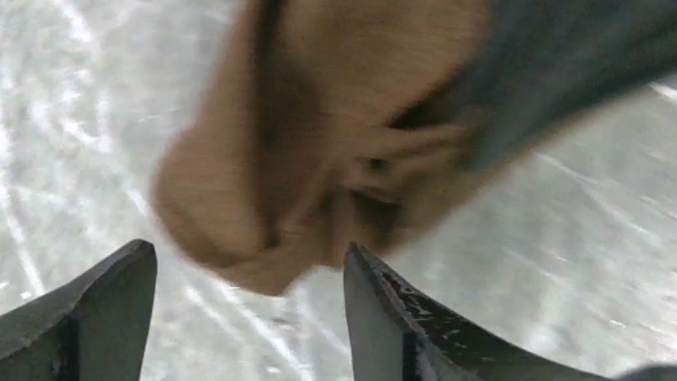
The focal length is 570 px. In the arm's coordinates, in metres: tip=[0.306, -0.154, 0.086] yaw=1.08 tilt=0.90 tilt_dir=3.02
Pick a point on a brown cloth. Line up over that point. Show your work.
Brown cloth: pixel (308, 163)
Where the gripper would land: (299, 234)
Gap right in the image ≈ -0.003 m
Gap up in the image ≈ 0.022 m
Image right, in the arm's axes = (cos(yaw), sin(yaw)) = (cos(1.08), sin(1.08)) = (0.471, 0.882)
Image up, in the arm's axes = (-sin(yaw), cos(yaw)) = (-0.882, 0.471)
Move = gap right × image right + gap up × image up = -0.003 × (0.471, 0.882) + 0.022 × (-0.882, 0.471) = (-0.021, 0.008) m
New position = tip + move = (0.306, -0.154) + (-0.021, 0.008) = (0.285, -0.146) m
Distance to move = √((-0.021)² + 0.008²) = 0.022 m
Already lined up (within 0.02 m)? 0.022 ≥ 0.02, so no
